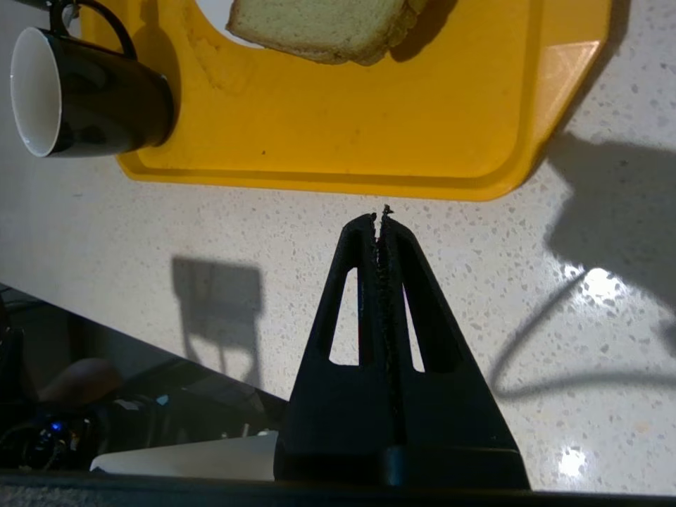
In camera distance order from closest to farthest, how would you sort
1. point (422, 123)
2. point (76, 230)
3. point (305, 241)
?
point (422, 123), point (305, 241), point (76, 230)

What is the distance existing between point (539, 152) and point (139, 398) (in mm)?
649

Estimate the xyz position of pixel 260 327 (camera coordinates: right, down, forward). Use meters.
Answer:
(-0.063, 0.060, 0.367)

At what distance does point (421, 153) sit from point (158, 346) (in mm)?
343

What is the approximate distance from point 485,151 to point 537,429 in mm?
154

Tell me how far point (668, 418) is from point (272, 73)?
12.00 inches

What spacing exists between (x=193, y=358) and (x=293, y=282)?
0.158m

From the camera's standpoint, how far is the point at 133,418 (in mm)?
640

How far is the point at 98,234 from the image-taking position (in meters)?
0.492

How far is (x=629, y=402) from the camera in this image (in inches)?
8.70

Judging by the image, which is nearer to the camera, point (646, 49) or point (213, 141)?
point (646, 49)

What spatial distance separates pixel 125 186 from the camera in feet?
1.471

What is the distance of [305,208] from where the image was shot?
32.1 cm

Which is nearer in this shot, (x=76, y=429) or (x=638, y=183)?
(x=638, y=183)

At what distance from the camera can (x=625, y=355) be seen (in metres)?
0.220

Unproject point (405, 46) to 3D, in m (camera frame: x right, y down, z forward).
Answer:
(0.039, -0.118, 0.260)

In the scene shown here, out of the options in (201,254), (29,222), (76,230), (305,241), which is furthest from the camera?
(29,222)

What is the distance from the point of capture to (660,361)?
211 millimetres

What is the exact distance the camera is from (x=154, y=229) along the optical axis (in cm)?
43.4

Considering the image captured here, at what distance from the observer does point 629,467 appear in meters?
0.225

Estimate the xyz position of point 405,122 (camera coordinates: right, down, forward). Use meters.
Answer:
(0.039, -0.077, 0.267)

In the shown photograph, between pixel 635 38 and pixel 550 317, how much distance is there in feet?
0.443

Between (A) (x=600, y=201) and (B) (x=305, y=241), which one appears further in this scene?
(B) (x=305, y=241)
